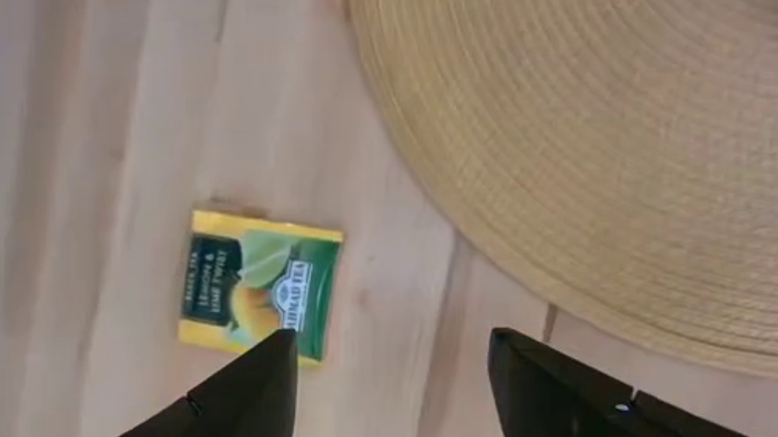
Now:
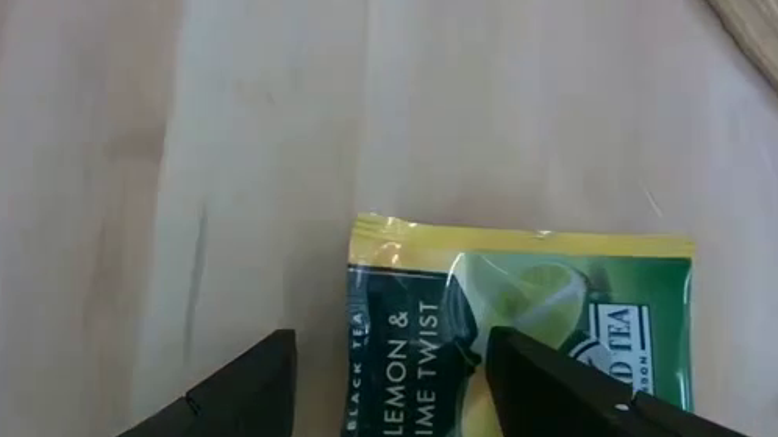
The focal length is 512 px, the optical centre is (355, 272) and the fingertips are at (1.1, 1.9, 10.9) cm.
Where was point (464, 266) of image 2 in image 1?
[242, 236]
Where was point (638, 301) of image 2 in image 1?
[310, 260]
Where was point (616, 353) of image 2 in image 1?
[294, 282]
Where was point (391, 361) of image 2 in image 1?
[204, 274]
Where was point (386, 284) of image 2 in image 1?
[207, 241]
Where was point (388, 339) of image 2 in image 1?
[204, 264]
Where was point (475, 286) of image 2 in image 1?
[245, 246]
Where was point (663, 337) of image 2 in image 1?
[315, 278]
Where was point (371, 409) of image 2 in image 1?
[194, 292]
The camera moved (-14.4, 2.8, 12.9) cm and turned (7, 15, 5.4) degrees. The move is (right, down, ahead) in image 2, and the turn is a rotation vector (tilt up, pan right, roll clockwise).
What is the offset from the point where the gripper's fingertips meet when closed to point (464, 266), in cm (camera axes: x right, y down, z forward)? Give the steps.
In image 1: (242, 236)
Lens distortion: small
Corrected for the turn = (242, 236) rotated by (-7, -15, -5.4) degrees = (89, 317)
Shift in x = 89 - 464 = -375 px
Pixels from centre = 89 - 355 = -266 px
Depth = (focal length * move right - pixels from centre * move ahead) / shift = (512 * (-14.4) - (-266) * 12.9) / (-375) = (-7372.8 - (-3431.4)) / (-375) = -3941.4 / (-375) = 10.5 cm
Right of the camera = (x - centre x) * depth / focal length = (464 - 355) * 10.5 / 512 = 2.2 cm
Down from the camera = (y - centre y) * depth / focal length = (266 - 272) * 10.5 / 512 = -0.1 cm
Offset = (right, down, depth) - fingertips = (2.2, -0.1, 10.5) - (1.1, 1.9, 10.9) = (1.1, -2.0, -0.4) cm
Between the fingers? no
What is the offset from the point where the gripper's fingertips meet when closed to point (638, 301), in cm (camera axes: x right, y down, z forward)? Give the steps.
In image 1: (310, 260)
Lens distortion: small
Corrected for the turn = (310, 260) rotated by (-7, -15, -5.4) degrees = (170, 335)
Shift in x = 170 - 638 = -468 px
Pixels from centre = 170 - 355 = -185 px
Depth = (focal length * move right - pixels from centre * move ahead) / shift = (512 * (-14.4) - (-185) * 12.9) / (-468) = (-7372.8 - (-2386.5)) / (-468) = -4986.3 / (-468) = 10.7 cm
Right of the camera = (x - centre x) * depth / focal length = (638 - 355) * 10.7 / 512 = 5.9 cm
Down from the camera = (y - centre y) * depth / focal length = (301 - 272) * 10.7 / 512 = 0.6 cm
Offset = (right, down, depth) - fingertips = (5.9, 0.6, 10.7) - (1.1, 1.9, 10.9) = (4.8, -1.3, -0.2) cm
Between the fingers? maybe
